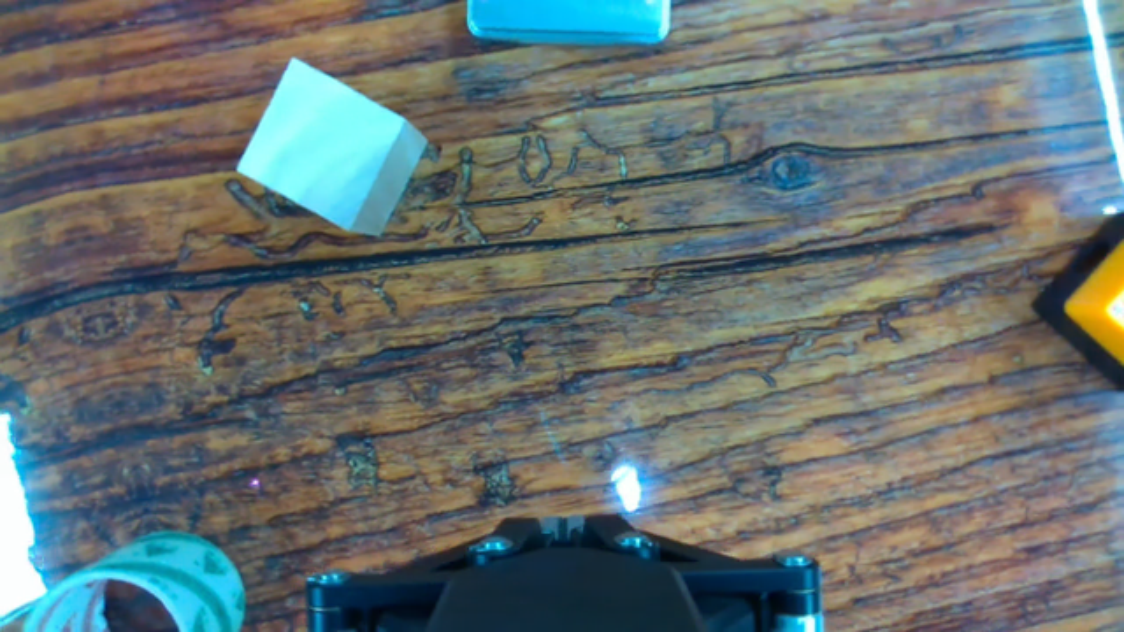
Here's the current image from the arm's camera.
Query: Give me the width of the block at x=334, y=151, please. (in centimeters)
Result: 7.4
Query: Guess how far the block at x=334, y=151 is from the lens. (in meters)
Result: 0.373
